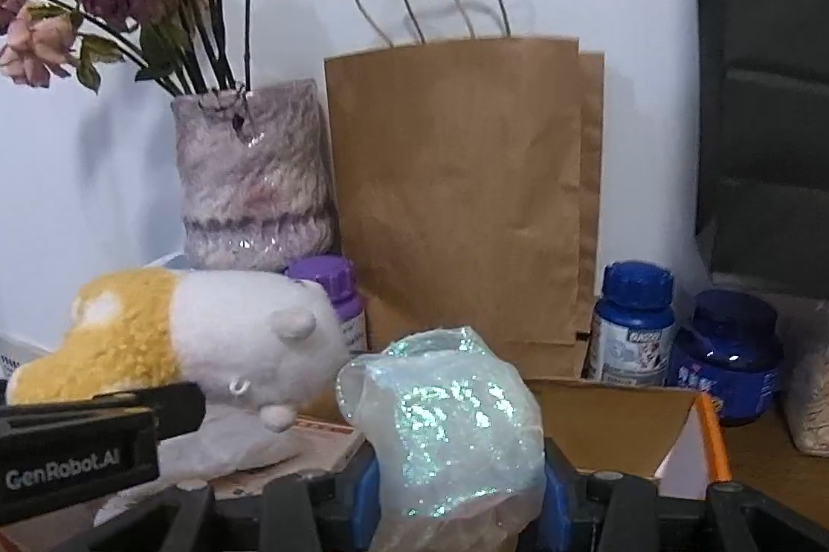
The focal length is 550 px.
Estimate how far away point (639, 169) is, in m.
0.404
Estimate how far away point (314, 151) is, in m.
0.421
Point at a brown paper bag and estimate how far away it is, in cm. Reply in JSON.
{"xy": [456, 140], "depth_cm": 36.7}
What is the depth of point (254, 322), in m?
0.187
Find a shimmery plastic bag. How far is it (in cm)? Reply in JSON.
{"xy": [448, 415], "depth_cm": 12.2}
